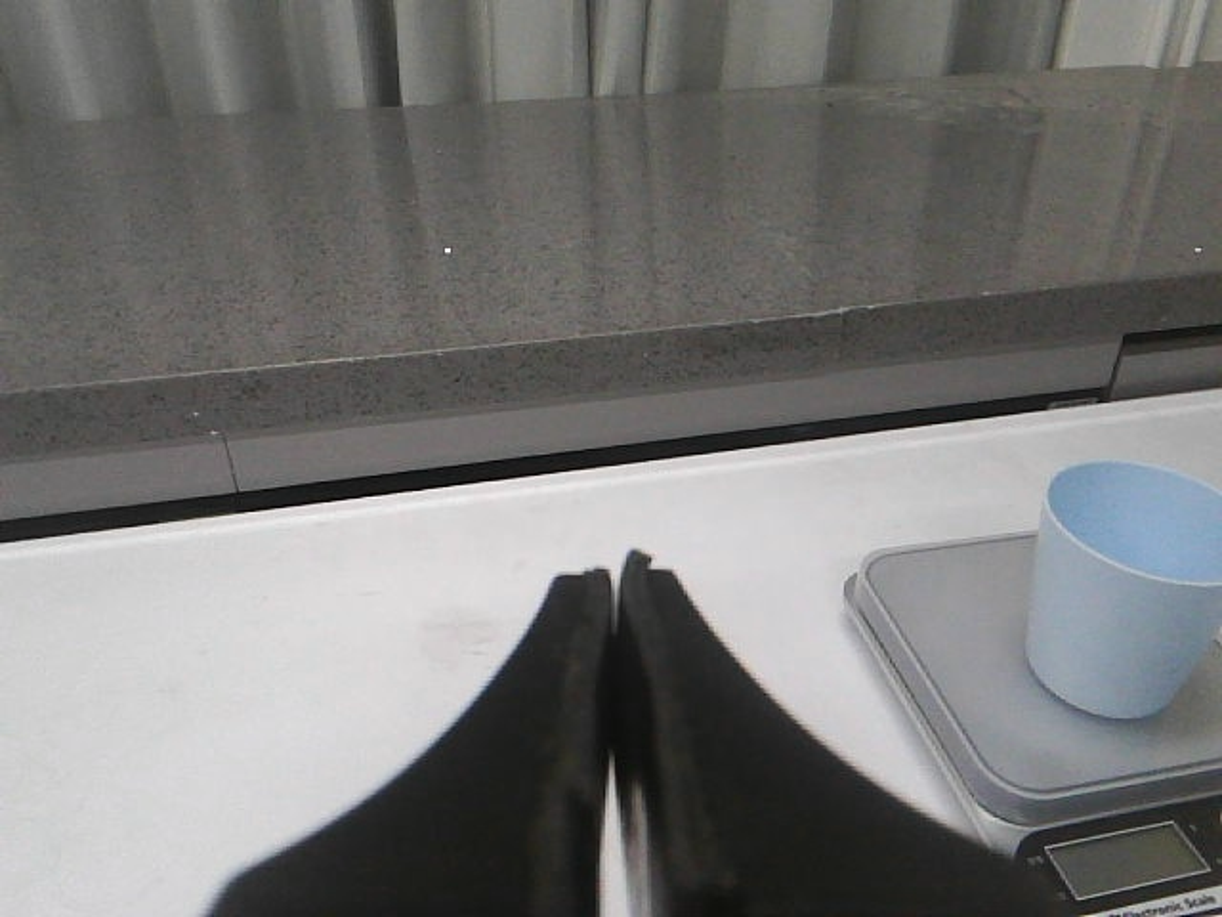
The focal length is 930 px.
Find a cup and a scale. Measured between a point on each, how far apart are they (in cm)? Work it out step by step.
Cup: at (1127, 577), depth ≈ 33.3 cm
Scale: at (1100, 803), depth ≈ 35.4 cm
Difference across the image ≈ 8.8 cm
Depth difference = 35.4 - 33.3 = 2.1 cm
Total distance = sqrt(difference across the image^2 + depth difference^2) = sqrt(8.8^2 + 2.1^2) = 9.0 cm
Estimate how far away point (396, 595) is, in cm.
49.4
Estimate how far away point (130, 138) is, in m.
0.929
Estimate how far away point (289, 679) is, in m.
0.445
